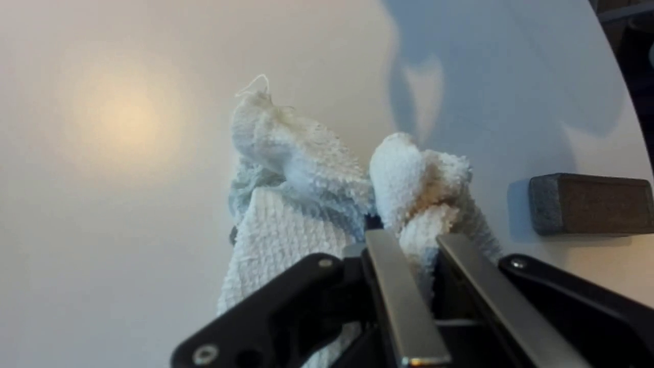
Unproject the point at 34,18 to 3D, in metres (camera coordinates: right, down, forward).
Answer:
(-0.168, -0.096, 0.215)

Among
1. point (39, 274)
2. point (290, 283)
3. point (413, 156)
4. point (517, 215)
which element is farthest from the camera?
point (517, 215)

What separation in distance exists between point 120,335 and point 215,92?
0.503 ft

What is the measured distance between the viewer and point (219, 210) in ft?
0.769

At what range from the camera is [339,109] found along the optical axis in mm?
275

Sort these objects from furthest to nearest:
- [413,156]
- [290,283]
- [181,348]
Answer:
[413,156] → [290,283] → [181,348]

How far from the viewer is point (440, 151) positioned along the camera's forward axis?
0.303 meters

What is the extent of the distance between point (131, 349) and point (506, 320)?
8.00 inches

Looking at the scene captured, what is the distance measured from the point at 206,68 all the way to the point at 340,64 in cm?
9.7

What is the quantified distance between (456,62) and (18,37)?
0.305m

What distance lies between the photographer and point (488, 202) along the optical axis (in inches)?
12.26

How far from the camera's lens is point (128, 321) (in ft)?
0.684

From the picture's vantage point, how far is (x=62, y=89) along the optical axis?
21.4cm

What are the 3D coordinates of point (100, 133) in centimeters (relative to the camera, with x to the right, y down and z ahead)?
(-13.3, -3.0, 21.8)

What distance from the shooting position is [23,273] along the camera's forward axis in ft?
0.641

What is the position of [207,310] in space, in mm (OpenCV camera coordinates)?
(-72, 74, 223)

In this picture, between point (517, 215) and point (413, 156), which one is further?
point (517, 215)

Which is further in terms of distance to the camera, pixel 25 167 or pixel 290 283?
pixel 25 167

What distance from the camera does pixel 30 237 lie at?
0.199m

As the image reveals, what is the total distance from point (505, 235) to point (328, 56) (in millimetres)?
204

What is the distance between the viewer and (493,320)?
8.4 centimetres

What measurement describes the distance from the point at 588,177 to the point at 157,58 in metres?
0.341

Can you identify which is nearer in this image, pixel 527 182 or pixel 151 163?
pixel 151 163
